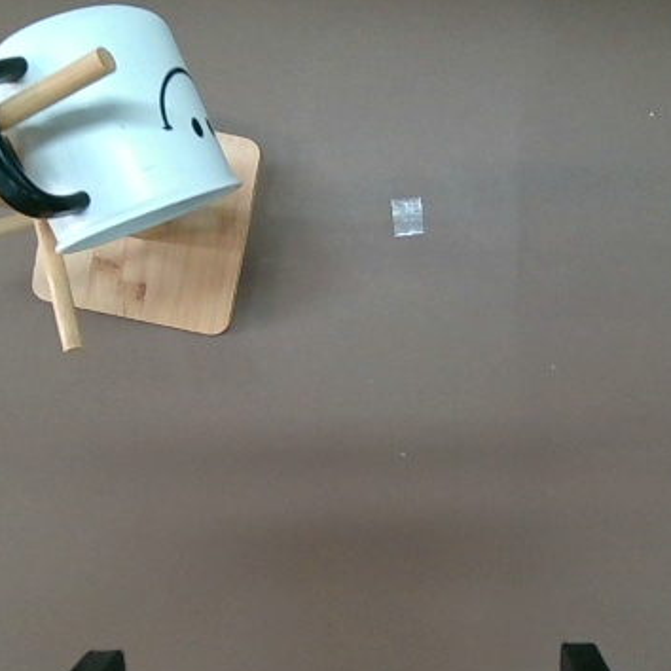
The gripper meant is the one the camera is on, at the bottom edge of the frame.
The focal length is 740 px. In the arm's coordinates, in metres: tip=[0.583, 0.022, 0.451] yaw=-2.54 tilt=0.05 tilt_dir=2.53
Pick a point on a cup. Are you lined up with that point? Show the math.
Cup: at (107, 122)
Going straight down, the gripper lands at: (372, 384)
Gap right in the picture ≈ -0.107 m
Gap up in the picture ≈ 0.156 m
Picture right, in the arm's axes = (cos(yaw), sin(yaw)) = (cos(-2.54), sin(-2.54)) = (-0.824, -0.566)
Picture up, in the arm's axes = (-sin(yaw), cos(yaw)) = (0.566, -0.824)
Move = gap right × picture right + gap up × picture up = -0.107 × (-0.824, -0.566) + 0.156 × (0.566, -0.824) = (0.176, -0.068) m
Goal = tip + move = (0.583, 0.022) + (0.176, -0.068) = (0.759, -0.046) m
Distance to move = √(0.176² + (-0.068)²) = 0.189 m
Lined up (within 0.02 m)? 0.189 ≥ 0.02, so no
